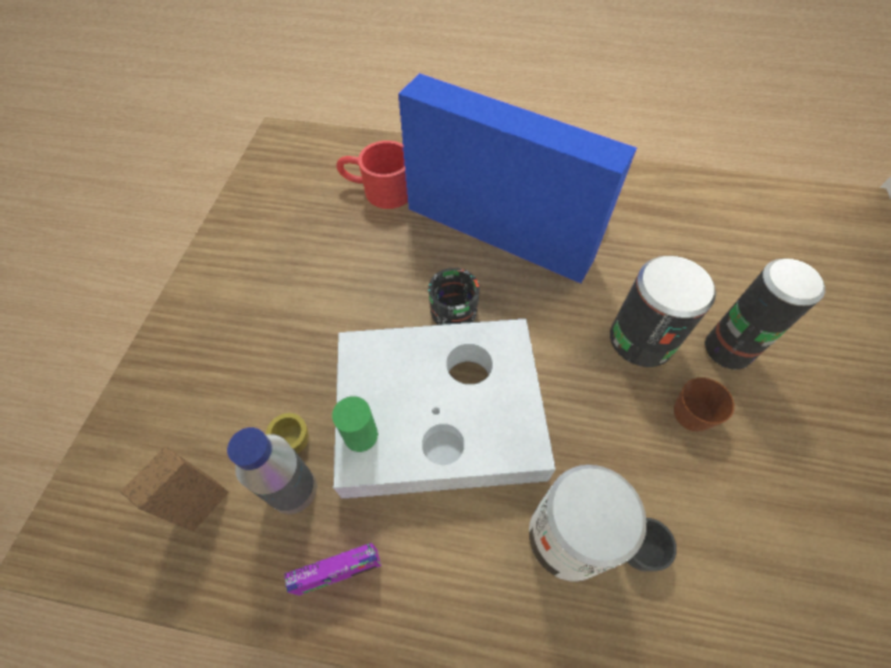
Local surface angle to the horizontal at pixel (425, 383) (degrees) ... 0 deg
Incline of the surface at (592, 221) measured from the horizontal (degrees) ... 90 deg
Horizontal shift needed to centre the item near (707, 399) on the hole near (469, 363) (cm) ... 24 centimeters
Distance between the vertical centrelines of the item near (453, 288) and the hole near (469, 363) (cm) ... 9 centimeters
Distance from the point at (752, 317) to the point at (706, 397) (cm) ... 10 centimeters
